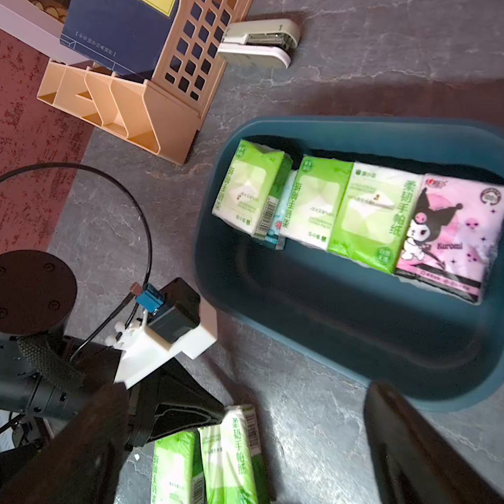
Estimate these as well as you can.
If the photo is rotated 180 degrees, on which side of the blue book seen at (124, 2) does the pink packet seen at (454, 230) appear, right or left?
left
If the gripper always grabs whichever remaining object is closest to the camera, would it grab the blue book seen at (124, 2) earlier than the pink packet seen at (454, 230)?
no
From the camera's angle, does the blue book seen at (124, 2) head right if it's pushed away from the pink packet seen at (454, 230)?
no
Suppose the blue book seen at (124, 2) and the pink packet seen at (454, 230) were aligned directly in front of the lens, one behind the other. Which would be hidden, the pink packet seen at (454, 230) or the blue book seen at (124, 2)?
the blue book
